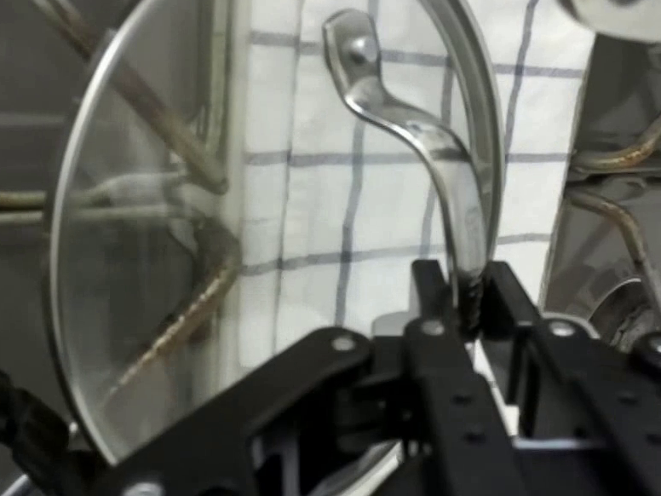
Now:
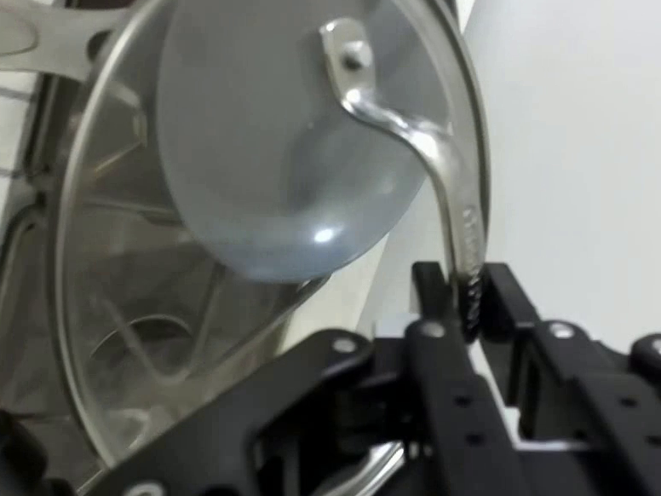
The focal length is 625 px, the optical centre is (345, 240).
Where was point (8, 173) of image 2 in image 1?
[565, 157]
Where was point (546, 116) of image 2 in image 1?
out of view
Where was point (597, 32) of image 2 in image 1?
out of view
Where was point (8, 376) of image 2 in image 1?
hidden
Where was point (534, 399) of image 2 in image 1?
on the gripper
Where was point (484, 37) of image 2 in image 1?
out of view
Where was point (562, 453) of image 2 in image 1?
on the gripper
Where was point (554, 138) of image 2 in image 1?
out of view
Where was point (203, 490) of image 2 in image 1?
on the gripper
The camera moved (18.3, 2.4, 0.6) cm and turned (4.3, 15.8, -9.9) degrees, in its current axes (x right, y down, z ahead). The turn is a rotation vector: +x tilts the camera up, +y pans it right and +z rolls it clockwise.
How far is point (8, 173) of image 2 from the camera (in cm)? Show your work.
Match in image 1: (565, 157)
Lens distortion: small
Corrected for the turn = (565, 157) rotated by (-4.3, -15.8, 9.9) degrees = (391, 230)
Disparity in x = 391 - 8 = 383 px
Pixels from centre = 391 - 345 = 46 px
Depth = (focal length * move right - pixels from centre * move ahead) / disparity = (625 * 18.3 - 46 * 0.6) / 383 = (11437.5 - 27.6) / 383 = 11409.9 / 383 = 29.8 cm
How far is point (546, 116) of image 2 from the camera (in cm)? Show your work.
Match in image 1: out of view, so can't triangulate
Estimated depth: about 49.6 cm
